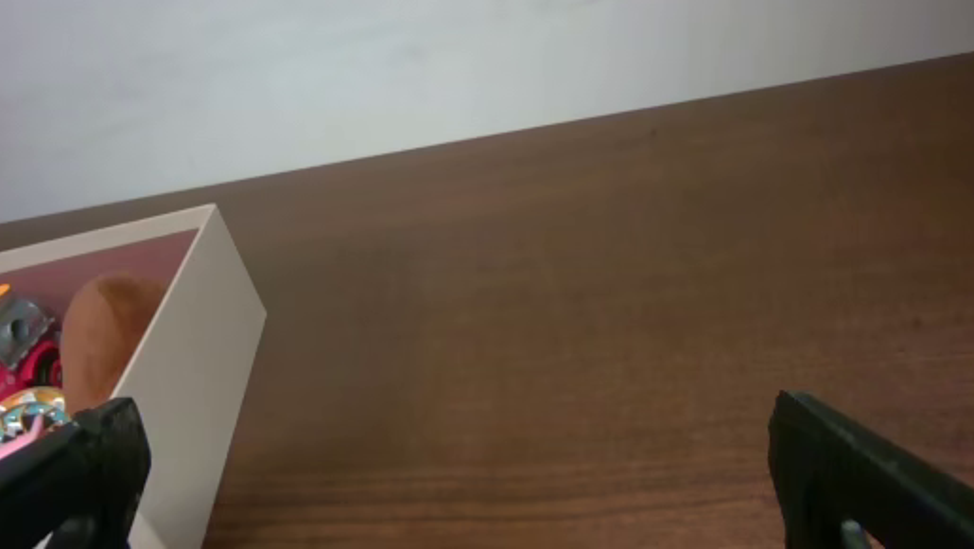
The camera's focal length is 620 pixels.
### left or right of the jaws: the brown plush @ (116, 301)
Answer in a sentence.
In this image, the brown plush @ (116, 301) sits on the gripper's left.

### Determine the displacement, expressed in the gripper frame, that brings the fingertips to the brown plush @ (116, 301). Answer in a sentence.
The gripper should go 17.5 cm left, 11.1 cm down and 20.2 cm forward.

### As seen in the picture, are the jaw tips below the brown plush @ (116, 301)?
Yep.

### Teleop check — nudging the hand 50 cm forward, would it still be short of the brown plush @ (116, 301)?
nope

